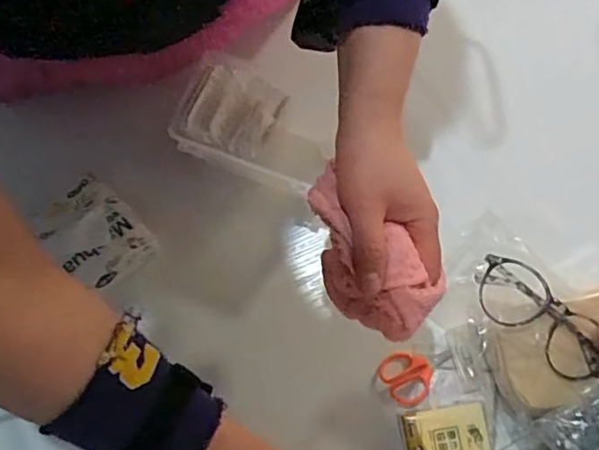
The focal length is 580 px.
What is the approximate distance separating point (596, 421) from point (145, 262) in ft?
1.39

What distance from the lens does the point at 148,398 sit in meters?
0.37

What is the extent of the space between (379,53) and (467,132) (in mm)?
266

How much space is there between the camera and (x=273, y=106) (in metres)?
0.57

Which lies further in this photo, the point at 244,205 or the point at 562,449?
the point at 244,205

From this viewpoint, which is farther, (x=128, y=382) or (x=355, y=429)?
(x=355, y=429)

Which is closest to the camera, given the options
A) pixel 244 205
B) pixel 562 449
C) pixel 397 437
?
pixel 562 449

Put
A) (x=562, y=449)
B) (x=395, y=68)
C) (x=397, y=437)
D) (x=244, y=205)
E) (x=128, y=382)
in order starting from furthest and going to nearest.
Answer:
1. (x=244, y=205)
2. (x=397, y=437)
3. (x=562, y=449)
4. (x=395, y=68)
5. (x=128, y=382)

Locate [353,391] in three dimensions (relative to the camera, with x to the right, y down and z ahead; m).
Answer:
(0.051, 0.157, 0.536)

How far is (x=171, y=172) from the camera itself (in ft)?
1.91

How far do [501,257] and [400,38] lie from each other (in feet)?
0.65

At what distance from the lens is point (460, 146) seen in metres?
0.63

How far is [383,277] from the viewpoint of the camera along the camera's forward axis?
38.0 centimetres

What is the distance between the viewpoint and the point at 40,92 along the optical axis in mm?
561

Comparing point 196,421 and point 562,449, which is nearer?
point 196,421

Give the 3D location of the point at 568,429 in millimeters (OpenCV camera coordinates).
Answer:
(221, 167, 461)

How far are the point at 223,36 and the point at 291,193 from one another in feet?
0.53

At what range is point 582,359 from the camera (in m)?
0.48

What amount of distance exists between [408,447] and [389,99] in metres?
0.30

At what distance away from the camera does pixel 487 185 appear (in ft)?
2.00

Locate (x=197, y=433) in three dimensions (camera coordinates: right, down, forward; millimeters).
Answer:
(-66, 136, 374)

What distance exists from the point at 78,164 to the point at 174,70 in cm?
13.3

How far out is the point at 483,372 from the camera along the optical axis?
0.54 m
